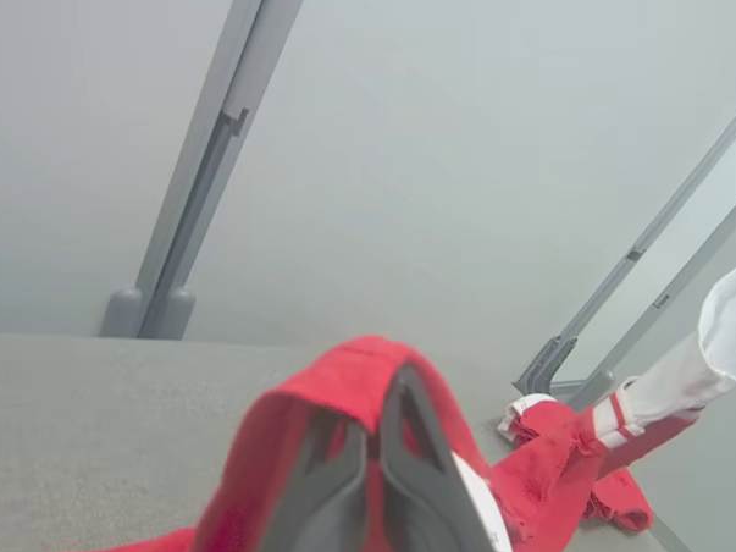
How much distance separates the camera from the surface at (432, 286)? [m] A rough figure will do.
1.08
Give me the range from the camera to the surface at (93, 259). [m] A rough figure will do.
0.73
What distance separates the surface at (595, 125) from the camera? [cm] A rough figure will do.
100
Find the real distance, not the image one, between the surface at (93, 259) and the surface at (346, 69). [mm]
378
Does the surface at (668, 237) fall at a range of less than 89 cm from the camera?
No
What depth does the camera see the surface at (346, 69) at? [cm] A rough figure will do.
74
